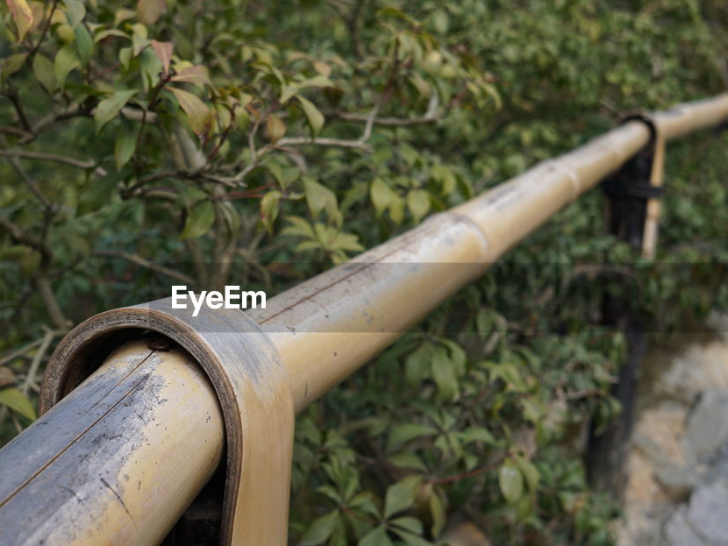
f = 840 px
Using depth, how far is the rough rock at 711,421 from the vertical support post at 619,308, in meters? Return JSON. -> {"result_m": 0.56}
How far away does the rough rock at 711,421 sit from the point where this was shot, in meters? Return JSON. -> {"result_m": 1.86}
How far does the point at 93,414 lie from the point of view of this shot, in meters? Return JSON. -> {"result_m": 0.53}
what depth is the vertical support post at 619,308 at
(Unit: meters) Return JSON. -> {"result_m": 1.49}
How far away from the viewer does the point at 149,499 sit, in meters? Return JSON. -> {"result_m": 0.51}
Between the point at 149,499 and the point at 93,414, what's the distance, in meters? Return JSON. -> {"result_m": 0.06}
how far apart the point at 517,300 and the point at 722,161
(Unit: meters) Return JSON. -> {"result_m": 1.36}
